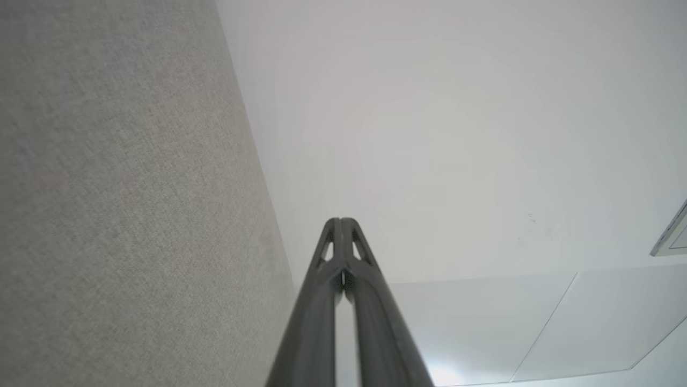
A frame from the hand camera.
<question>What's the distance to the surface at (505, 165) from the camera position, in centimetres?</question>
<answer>55.5 cm</answer>
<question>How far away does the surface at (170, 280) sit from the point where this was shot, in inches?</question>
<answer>7.8 in</answer>
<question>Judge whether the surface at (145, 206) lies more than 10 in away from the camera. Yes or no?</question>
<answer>no</answer>
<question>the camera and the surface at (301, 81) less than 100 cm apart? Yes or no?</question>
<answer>yes</answer>
